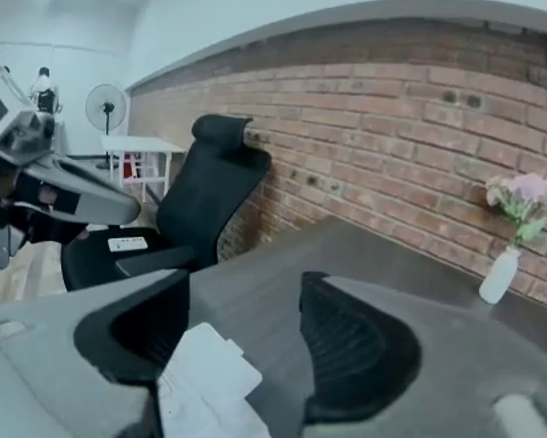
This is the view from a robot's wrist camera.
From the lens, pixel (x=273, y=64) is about seventy-four centimetres away.
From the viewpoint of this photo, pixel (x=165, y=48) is one hundred eighteen centimetres away.
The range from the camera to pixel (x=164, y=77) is one hundred fifty-nine centimetres.
